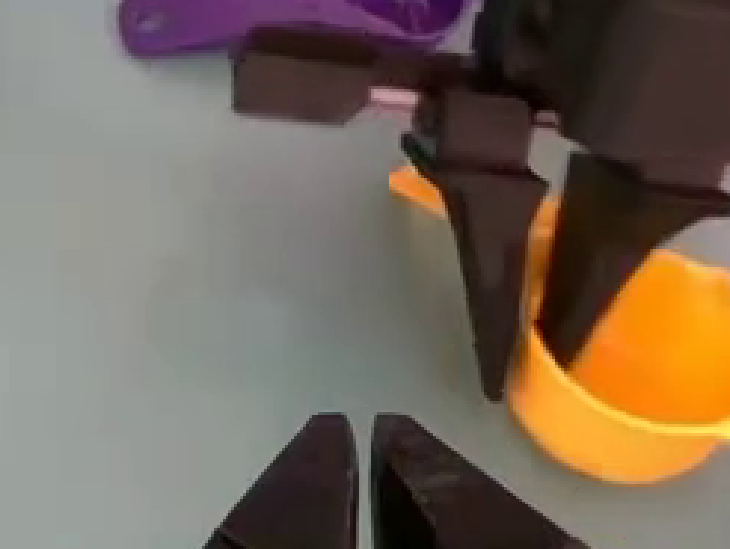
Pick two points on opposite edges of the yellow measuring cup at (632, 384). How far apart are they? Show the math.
Physical size: about 7.0 cm
Edges: (596, 475), (683, 257)
Size in pixels = sqrt((683 - 596)^2 + (475 - 257)^2) = 235 px
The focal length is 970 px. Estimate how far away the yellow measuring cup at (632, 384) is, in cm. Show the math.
Distance = focal length * physical size / size in pixels = 970 * 7.0 / 235 = 28.9 cm
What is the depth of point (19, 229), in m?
0.29
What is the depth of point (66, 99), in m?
0.31
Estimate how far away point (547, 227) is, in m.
0.29
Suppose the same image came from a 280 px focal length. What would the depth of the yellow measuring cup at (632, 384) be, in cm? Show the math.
Distance = focal length * physical size / size in pixels = 280 * 7.0 / 235 = 8.3 cm
